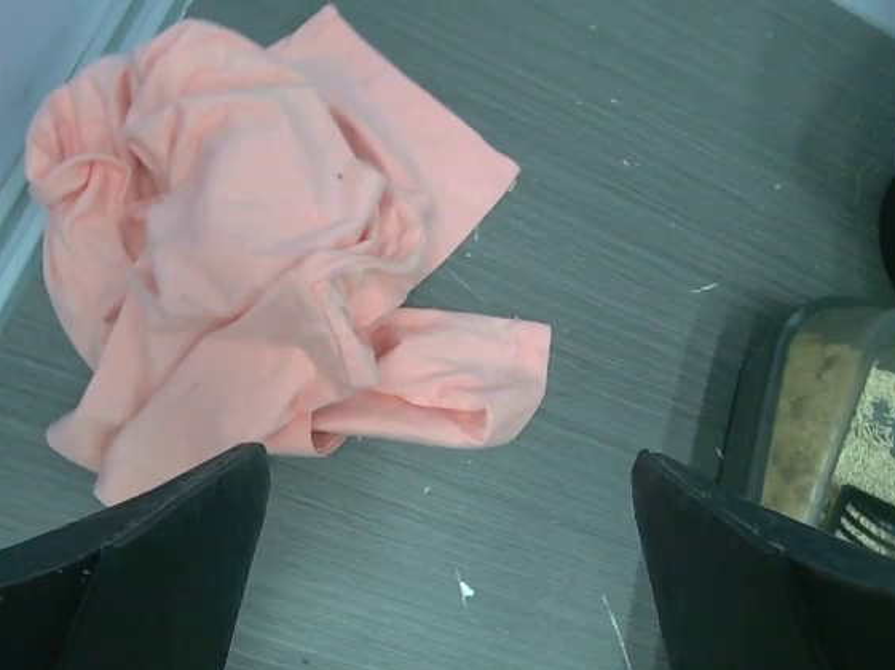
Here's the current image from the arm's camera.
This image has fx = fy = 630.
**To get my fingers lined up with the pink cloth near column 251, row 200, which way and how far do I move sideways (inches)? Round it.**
Left: 4 inches.

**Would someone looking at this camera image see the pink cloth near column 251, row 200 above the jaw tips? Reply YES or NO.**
YES.

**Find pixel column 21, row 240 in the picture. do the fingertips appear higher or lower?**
Lower.

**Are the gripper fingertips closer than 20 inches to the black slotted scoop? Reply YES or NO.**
YES.

